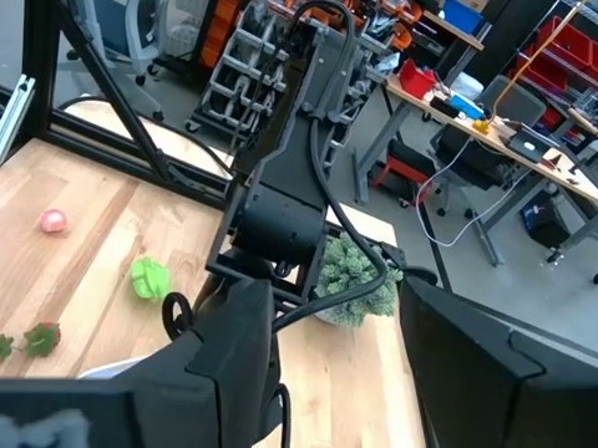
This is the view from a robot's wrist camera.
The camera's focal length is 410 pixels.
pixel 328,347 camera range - 0.634 m
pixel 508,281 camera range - 2.956 m
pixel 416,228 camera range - 2.887 m
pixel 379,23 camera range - 2.025 m
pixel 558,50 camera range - 4.540 m
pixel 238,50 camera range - 2.151 m
